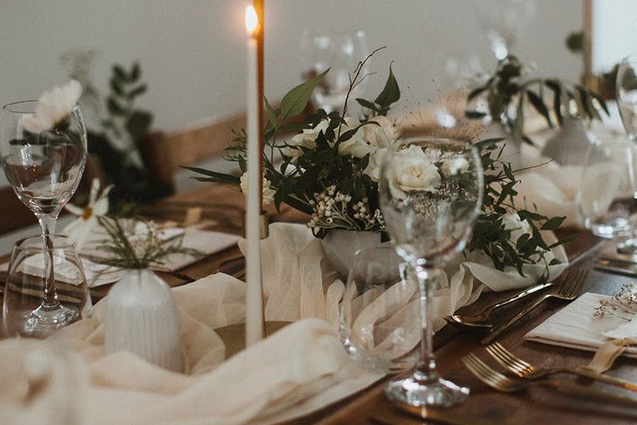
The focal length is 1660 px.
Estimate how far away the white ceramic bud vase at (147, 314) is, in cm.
127.1
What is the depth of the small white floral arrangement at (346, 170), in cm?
146.0
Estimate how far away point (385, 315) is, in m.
1.30
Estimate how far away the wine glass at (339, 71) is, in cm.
265.2
